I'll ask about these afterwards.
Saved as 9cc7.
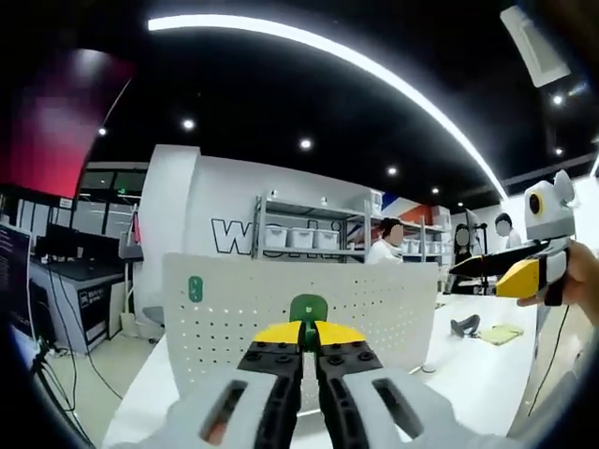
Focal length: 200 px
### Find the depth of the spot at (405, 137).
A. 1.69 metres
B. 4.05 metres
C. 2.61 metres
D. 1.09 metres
C

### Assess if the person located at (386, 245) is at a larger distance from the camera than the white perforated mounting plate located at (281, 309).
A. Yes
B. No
A

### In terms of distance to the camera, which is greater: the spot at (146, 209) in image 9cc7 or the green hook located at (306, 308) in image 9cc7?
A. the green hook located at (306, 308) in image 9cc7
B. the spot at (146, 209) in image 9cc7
B

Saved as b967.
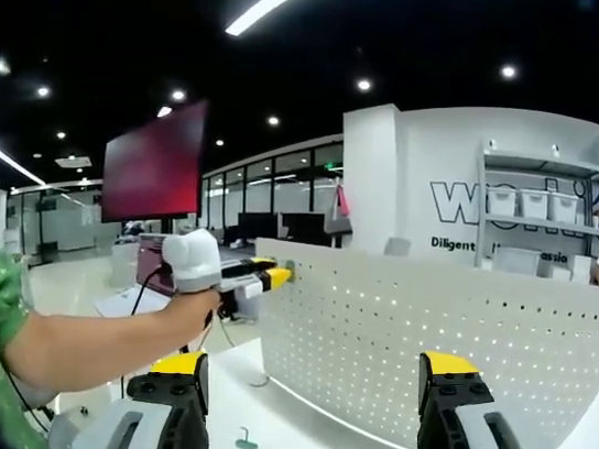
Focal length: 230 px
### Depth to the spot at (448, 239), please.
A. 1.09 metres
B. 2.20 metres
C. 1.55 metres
B

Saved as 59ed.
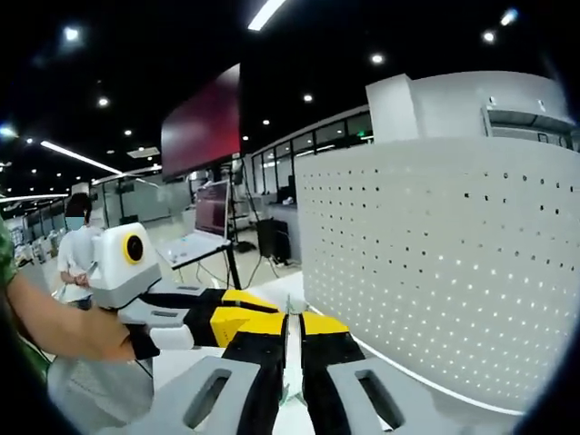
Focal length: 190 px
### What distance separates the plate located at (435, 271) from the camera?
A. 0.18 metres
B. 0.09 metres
A

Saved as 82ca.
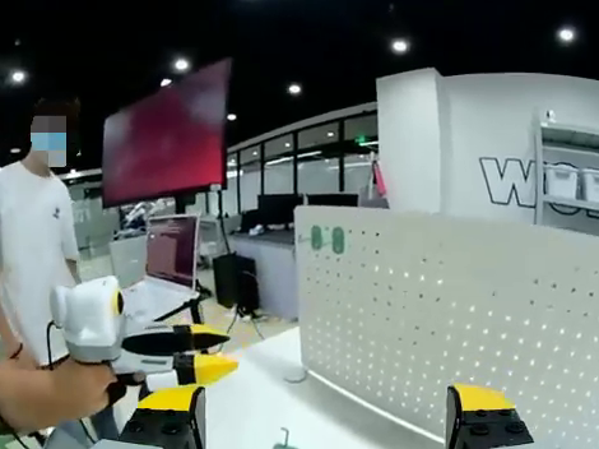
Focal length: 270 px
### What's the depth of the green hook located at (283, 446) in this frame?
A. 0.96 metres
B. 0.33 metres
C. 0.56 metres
B

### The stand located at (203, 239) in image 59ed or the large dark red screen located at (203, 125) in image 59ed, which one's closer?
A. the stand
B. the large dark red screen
B

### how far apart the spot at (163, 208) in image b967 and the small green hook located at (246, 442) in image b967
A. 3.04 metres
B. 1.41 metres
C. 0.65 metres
C

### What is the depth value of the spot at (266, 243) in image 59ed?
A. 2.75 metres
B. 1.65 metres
A

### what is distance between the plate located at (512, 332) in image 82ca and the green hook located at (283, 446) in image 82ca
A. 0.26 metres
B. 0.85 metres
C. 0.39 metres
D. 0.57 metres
C

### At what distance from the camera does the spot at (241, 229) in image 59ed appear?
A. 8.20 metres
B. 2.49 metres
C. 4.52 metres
C

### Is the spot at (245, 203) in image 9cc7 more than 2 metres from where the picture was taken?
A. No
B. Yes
B

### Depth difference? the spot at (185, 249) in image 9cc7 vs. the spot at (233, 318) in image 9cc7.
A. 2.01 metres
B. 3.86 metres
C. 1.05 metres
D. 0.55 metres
A

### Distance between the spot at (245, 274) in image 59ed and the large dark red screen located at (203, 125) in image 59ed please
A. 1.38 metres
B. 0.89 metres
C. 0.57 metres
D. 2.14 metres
D

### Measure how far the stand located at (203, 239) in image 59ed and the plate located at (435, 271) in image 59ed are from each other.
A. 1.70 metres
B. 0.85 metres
B

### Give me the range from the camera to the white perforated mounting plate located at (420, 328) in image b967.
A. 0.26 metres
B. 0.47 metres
A

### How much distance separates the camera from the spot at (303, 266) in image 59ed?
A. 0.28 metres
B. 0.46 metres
B

